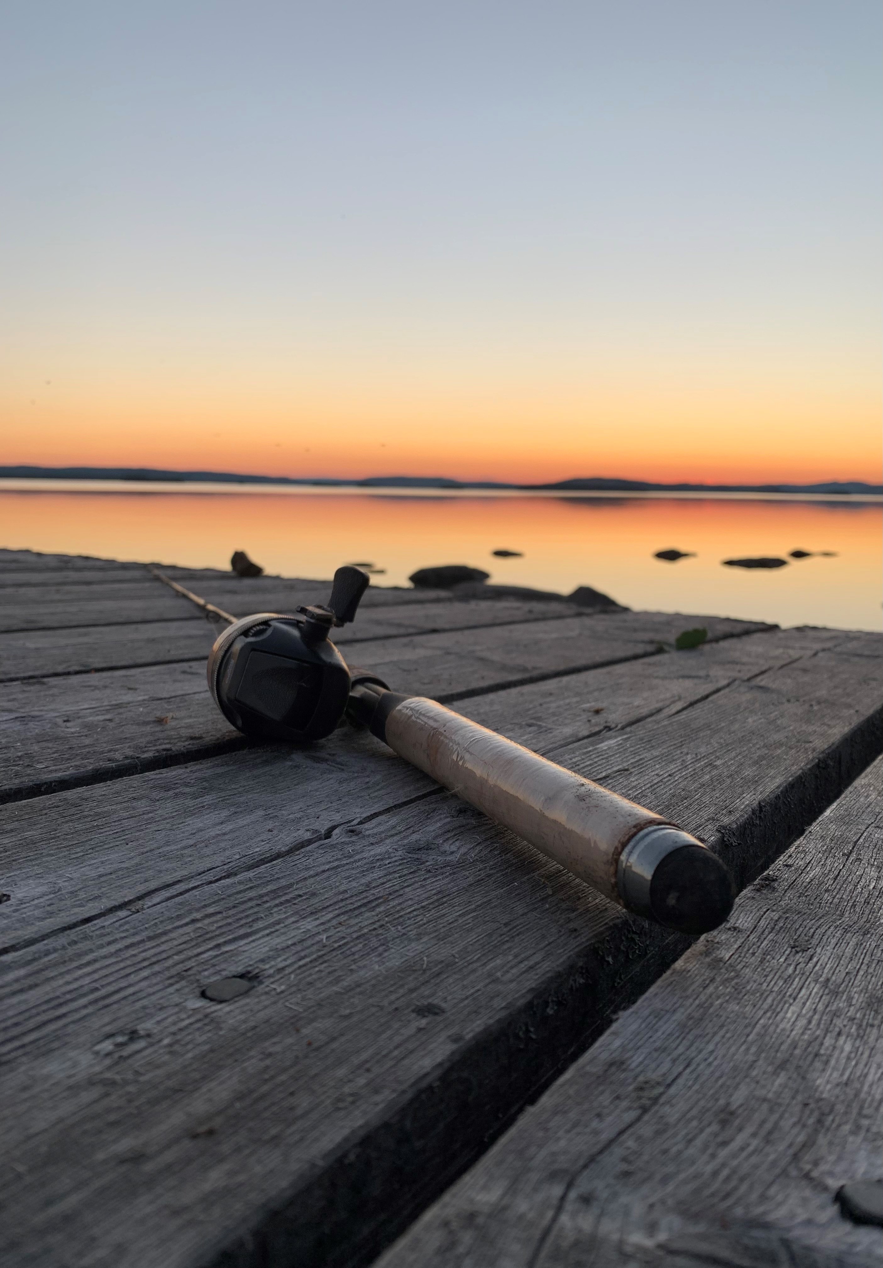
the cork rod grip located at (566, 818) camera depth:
0.564 meters.
